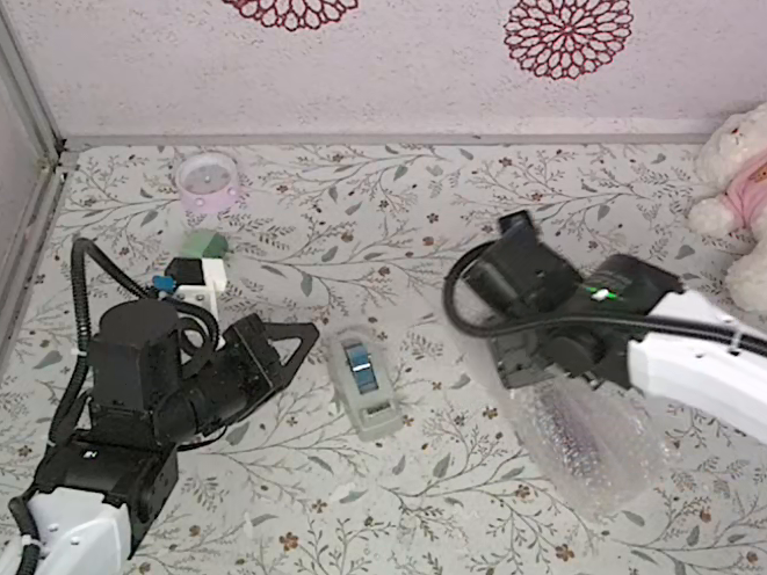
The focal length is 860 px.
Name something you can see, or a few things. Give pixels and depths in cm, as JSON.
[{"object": "pink tape roll", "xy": [212, 189], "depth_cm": 115.1}]
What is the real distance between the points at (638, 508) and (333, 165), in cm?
60.3
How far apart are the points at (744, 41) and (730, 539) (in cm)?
64.4
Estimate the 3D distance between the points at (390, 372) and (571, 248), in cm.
30.0
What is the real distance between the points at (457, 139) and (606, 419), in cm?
50.0
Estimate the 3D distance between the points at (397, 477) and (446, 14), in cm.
58.4
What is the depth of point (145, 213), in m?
1.159
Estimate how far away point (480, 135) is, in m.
1.272
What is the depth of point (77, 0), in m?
1.099
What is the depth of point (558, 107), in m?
1.249
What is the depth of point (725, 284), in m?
1.025
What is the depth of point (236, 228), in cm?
114.3
